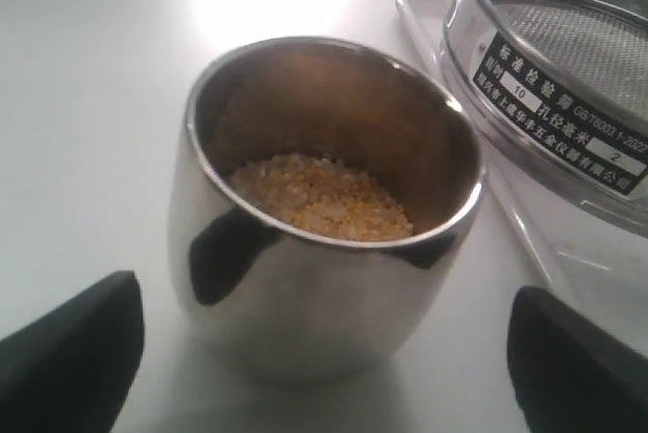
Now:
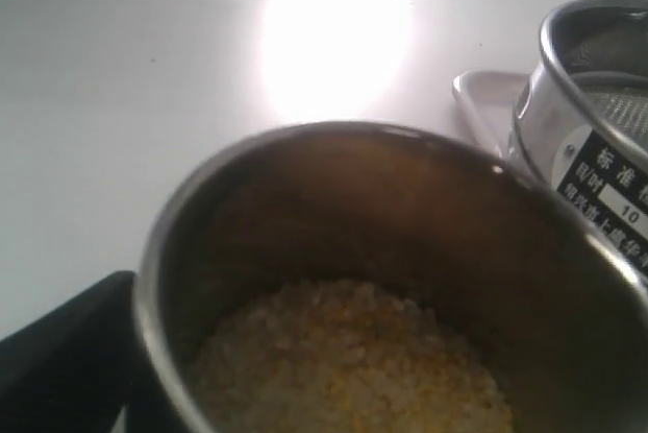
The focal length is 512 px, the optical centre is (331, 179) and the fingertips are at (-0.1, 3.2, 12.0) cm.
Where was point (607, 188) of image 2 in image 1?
[506, 74]
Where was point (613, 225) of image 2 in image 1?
[509, 101]
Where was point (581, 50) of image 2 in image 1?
out of view
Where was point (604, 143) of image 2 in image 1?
[504, 40]
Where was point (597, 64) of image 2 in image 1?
out of view
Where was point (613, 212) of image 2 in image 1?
[509, 91]
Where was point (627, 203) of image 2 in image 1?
[518, 84]
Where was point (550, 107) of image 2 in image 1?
[469, 15]
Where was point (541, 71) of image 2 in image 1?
out of view
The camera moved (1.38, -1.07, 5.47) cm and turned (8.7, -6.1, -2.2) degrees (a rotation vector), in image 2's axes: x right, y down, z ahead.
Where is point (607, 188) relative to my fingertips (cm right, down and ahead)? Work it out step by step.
Same point in image 1: (506, 74)
Lens distortion: small
Without the rotation = (506, 74) rotated by (-8.7, 6.1, 2.2) degrees = (568, 158)
Shift in x = 568 − 607 = -39 px
Pixels from centre = 568 − 331 = 237 px
Depth = (focal length × move right − pixels from centre × move ahead) ÷ shift = (512 × 1.38 − 237 × 5.47) ÷ (-39) = (706.56 − 1296.39) ÷ (-39) = -589.83 ÷ (-39) = 15.1 cm
Right of the camera = (x − centre x) × depth ÷ focal length = (607 − 331) × 15.1 ÷ 512 = 8.1 cm
Down from the camera = (y − centre y) × depth ÷ focal length = (188 − 179) × 15.1 ÷ 512 = 0.3 cm
From the fingertips = (right, down, depth) − fingertips = (8.1, 0.3, 15.1) − (-0.1, 3.2, 12.0) = (8.2, -2.9, 3.1) cm
Between the fingers? no
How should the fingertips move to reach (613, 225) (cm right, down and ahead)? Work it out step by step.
Same point in image 1: (509, 101)
Lens distortion: small
Without the rotation = (509, 101) rotated by (-8.7, 6.1, 2.2) degrees = (572, 186)
Shift in x = 572 − 613 = -41 px
Pixels from centre = 572 − 331 = 241 px
Depth = (focal length × move right − pixels from centre × move ahead) ÷ shift = (512 × 1.38 − 241 × 5.47) ÷ (-41) = (706.56 − 1318.27) ÷ (-41) = -611.71 ÷ (-41) = 14.9 cm
Right of the camera = (x − centre x) × depth ÷ focal length = (613 − 331) × 14.9 ÷ 512 = 8.2 cm
Down from the camera = (y − centre y) × depth ÷ focal length = (225 − 179) × 14.9 ÷ 512 = 1.3 cm
From the fingertips = (right, down, depth) − fingertips = (8.2, 1.3, 14.9) − (-0.1, 3.2, 12.0) = (8.3, -1.9, 2.9) cm
Between the fingers? no
